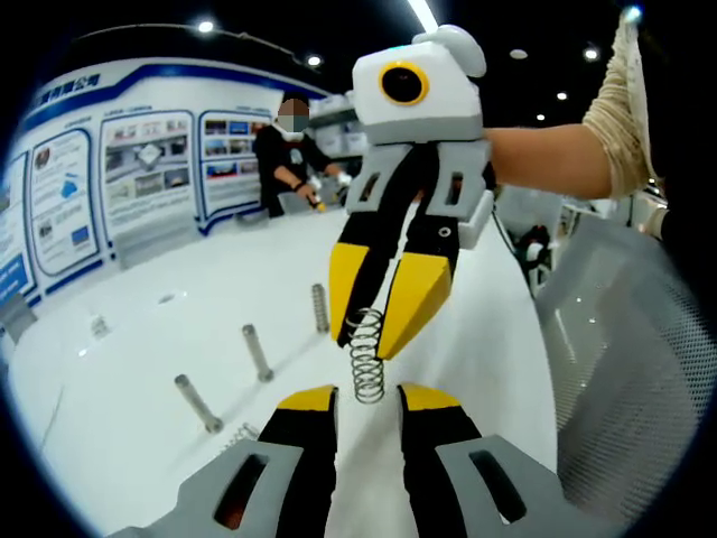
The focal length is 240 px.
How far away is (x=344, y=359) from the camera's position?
0.227 metres

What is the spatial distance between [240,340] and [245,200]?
2.413 meters

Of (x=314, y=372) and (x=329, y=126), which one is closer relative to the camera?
(x=314, y=372)

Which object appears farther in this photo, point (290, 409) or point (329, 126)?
point (329, 126)

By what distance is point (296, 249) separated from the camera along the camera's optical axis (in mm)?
618

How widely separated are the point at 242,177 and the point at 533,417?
268.0cm

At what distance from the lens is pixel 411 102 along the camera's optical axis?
0.103 m

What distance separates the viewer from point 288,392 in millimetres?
184

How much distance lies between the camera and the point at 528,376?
0.174 metres

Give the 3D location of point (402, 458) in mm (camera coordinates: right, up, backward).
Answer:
(27, -124, -124)

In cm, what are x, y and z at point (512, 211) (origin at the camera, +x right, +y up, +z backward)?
(89.2, 37.9, -117.9)

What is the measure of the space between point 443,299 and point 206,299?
0.397 m

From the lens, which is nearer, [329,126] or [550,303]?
[550,303]

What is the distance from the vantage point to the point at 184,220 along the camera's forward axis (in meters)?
0.835

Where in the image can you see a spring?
(366, 353)

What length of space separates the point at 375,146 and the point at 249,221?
0.965 metres

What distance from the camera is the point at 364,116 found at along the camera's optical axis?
0.125 meters

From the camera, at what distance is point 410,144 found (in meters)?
0.137
